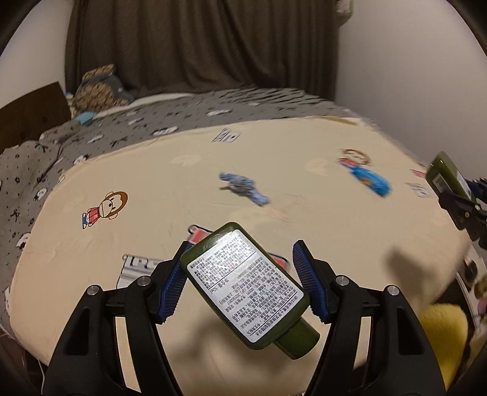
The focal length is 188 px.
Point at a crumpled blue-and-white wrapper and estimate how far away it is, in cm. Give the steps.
Pixel: (245, 187)
Opposite edges: (219, 173), (270, 200)
Span in the image = sqrt((270 - 219)^2 + (200 - 173)^2) = 58 px
Actual span: about 9.7 cm
Distance from the camera = focal length * actual span / span in the image = 188 * 9.7 / 58 = 31.4 cm
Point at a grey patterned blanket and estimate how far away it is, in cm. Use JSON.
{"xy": [91, 137], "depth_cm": 65.0}
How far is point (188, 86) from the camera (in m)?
1.278
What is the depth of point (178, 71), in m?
1.197
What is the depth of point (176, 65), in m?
1.164
